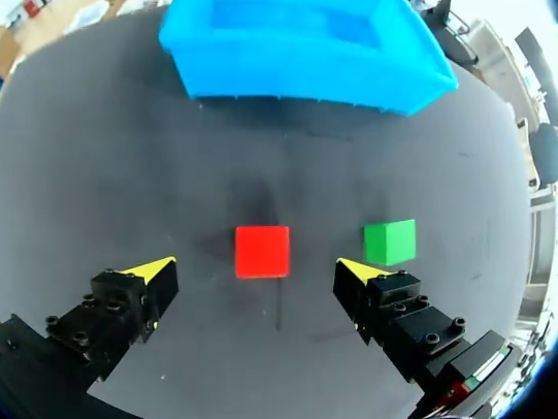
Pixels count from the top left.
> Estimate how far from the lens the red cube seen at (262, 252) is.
about 115 millimeters
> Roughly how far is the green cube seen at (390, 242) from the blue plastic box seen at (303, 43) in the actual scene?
about 136 millimeters
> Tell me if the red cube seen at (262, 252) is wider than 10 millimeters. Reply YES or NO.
YES
